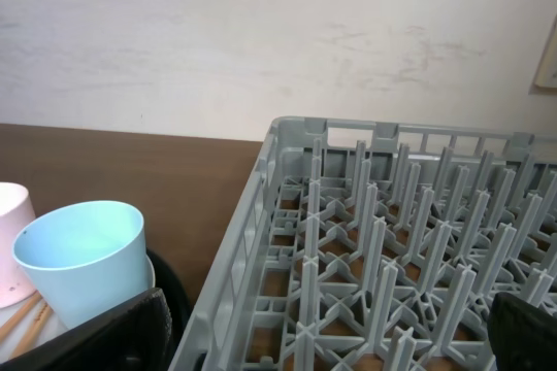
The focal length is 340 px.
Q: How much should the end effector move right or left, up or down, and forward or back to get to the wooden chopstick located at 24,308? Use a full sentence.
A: Reaching the wooden chopstick located at 24,308 means the fingers travel 24.6 centimetres left, 13.2 centimetres down and 12.9 centimetres forward.
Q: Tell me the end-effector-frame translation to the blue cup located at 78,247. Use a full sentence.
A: The gripper should go 19.8 centimetres left, 8.4 centimetres down and 14.5 centimetres forward.
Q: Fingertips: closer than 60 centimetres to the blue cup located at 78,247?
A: Yes.
